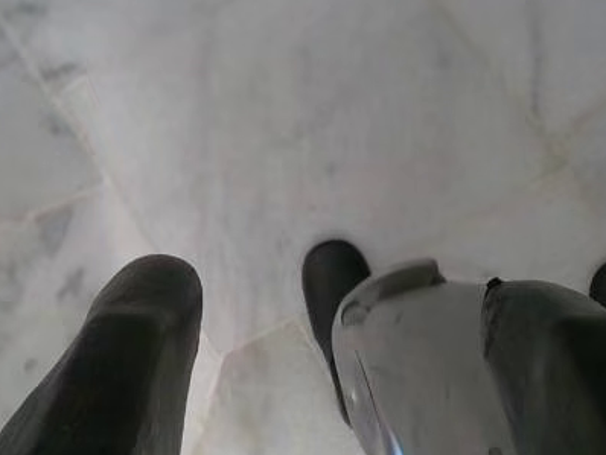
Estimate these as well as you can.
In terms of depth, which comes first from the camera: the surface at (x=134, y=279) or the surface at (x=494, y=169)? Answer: The surface at (x=134, y=279)
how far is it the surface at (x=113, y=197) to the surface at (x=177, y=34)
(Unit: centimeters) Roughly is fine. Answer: About 18cm
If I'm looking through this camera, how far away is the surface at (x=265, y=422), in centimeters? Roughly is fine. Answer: About 64cm
